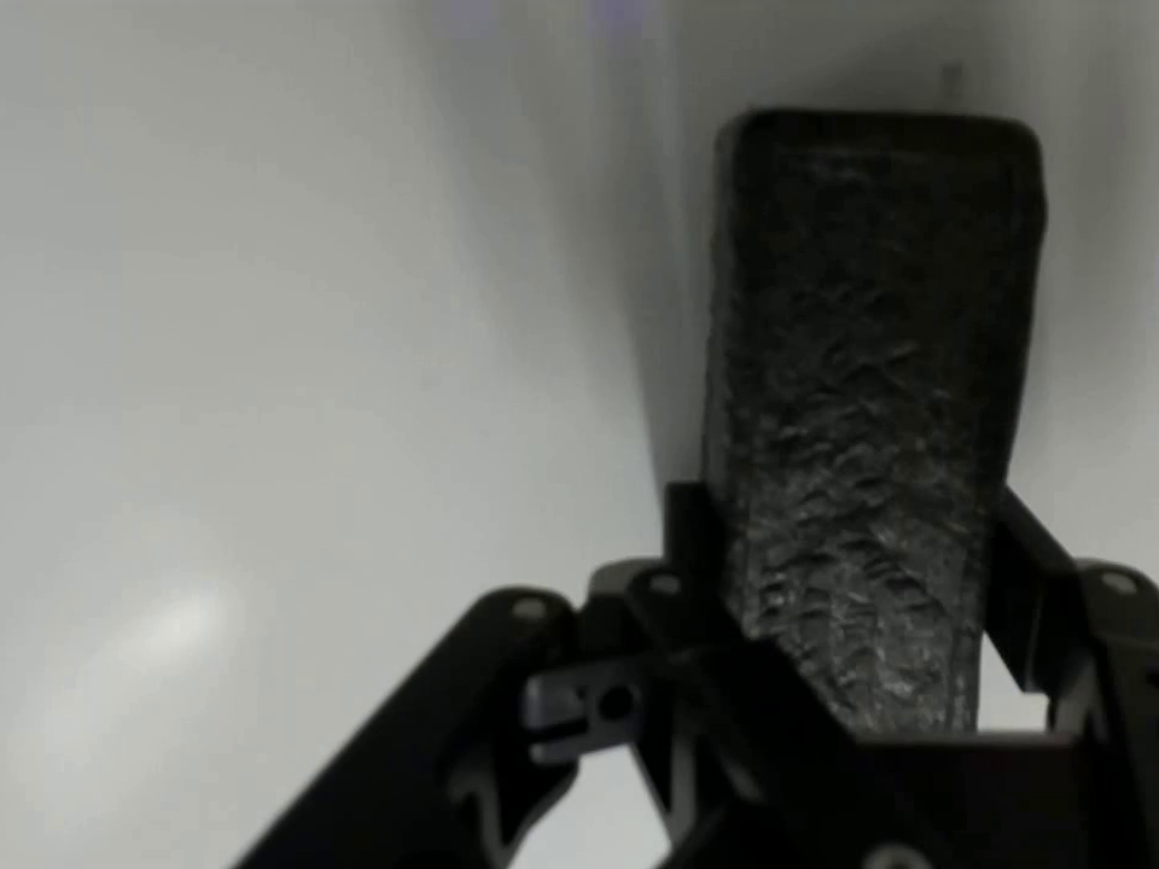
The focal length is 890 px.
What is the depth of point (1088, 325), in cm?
17.9
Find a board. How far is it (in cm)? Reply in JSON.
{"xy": [254, 301], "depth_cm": 17.0}
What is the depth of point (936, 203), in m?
0.133
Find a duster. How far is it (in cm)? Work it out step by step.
Position in the image: (874, 363)
Edge pixels: (705, 412), (1014, 430)
Apparent size = √((1014 - 705)² + (430 - 412)²) = 310 px
True size ≈ 4.9 cm
Distance from the camera = focal length · true size / apparent size = 890 · 4.9 / 310 = 14.1 cm
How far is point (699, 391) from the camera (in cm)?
18.1
